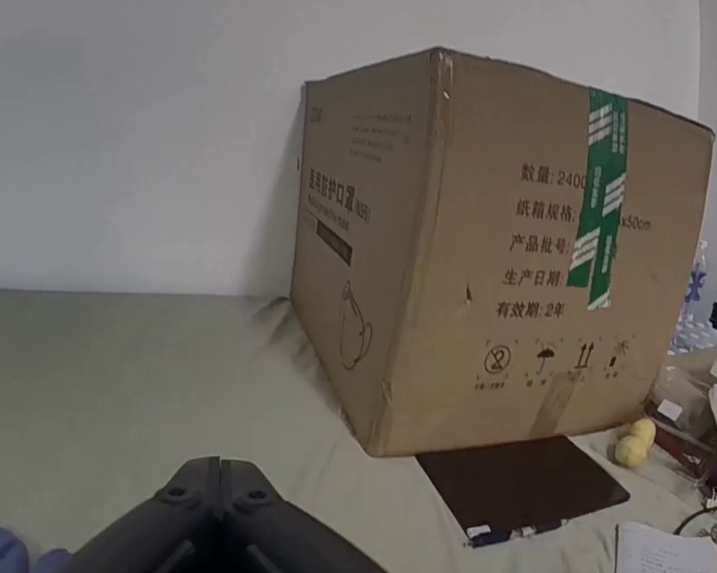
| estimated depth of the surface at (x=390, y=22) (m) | 1.044 |
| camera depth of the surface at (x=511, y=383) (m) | 0.651 |
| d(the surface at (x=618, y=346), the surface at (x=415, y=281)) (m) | 0.386 |
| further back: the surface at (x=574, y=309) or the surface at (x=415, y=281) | surface at (x=574, y=309) |
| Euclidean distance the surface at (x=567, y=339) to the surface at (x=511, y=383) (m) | 0.100 |
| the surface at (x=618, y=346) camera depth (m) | 0.707 |
